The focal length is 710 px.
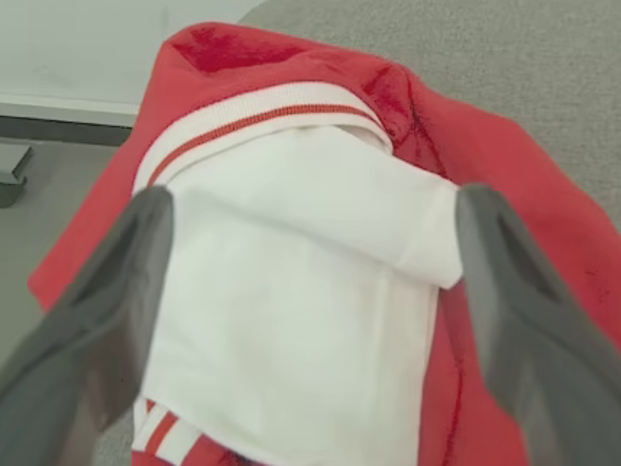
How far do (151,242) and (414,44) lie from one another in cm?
29.8

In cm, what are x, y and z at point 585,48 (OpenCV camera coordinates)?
(13.6, -9.1, 33.6)

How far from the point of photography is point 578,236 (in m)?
0.210

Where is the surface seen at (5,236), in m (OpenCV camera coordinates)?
(-0.365, 0.004, 0.834)

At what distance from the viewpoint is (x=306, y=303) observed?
0.186m

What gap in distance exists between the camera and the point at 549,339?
7.9 centimetres

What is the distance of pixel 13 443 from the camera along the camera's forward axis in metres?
0.068

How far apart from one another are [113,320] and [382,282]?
11.7 centimetres

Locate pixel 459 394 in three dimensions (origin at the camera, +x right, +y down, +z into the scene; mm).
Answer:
(42, 45, 197)

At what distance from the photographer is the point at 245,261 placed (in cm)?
18.6

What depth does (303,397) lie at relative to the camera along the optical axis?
185 millimetres

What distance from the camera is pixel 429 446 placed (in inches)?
7.49

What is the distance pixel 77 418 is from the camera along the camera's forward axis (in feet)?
0.245

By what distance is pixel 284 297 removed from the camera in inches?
7.33
